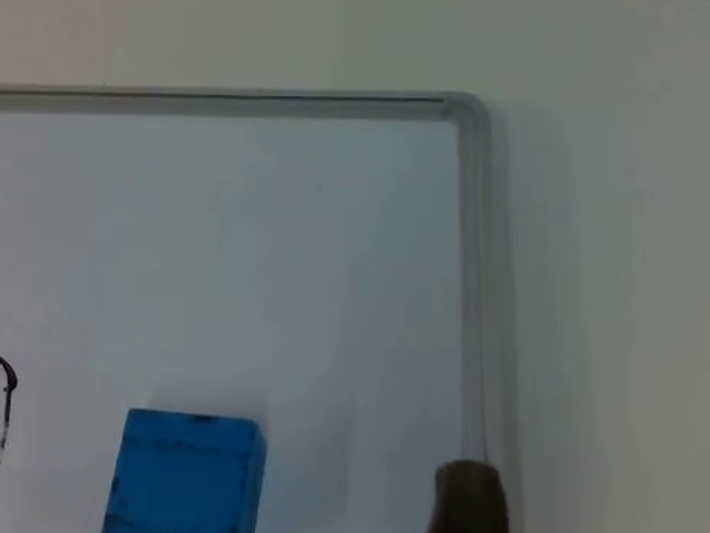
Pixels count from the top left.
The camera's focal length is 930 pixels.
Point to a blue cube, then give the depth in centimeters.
185,484, 35.1 centimeters

